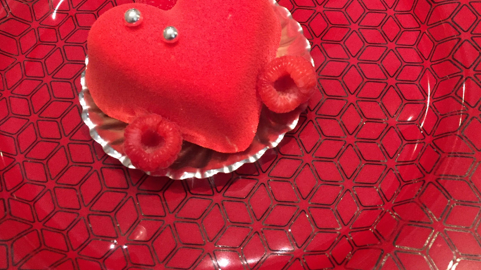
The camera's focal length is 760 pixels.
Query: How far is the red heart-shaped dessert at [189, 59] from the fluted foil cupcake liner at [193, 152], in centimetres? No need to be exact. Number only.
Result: 4
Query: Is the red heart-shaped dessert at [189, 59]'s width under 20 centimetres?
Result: yes
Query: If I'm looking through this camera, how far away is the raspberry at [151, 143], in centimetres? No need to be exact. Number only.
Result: 29
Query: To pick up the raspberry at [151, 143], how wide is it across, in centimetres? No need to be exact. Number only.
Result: 2
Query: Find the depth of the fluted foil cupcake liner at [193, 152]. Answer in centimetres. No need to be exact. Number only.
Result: 30
